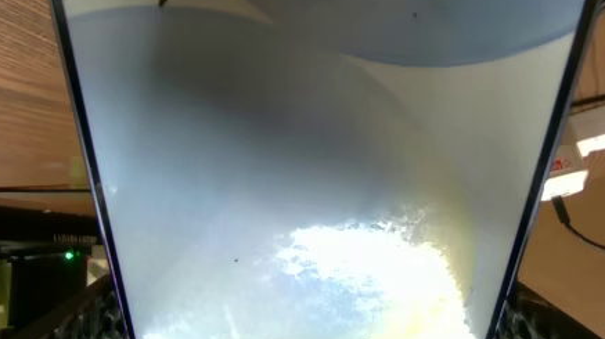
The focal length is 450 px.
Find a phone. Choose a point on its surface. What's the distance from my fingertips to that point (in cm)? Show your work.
Where the fingertips would meet: pixel (313, 299), depth ~ 9.5 cm
Phone: pixel (321, 40), depth ~ 6.3 cm
Ahead = object depth - fingertip depth = 6.3 - 9.5 = -3.2 cm
Right of the fingertips ~ 0.1 cm
Down from the fingertips ~ -4.8 cm
Straight-line distance = sqrt(ahead**2 + right**2 + down**2) = sqrt((-3.2)**2 + 0.1**2 + (-4.8)**2) = 5.8 cm
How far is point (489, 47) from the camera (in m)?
0.06
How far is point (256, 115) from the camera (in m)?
0.07
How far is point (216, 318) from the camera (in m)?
0.09
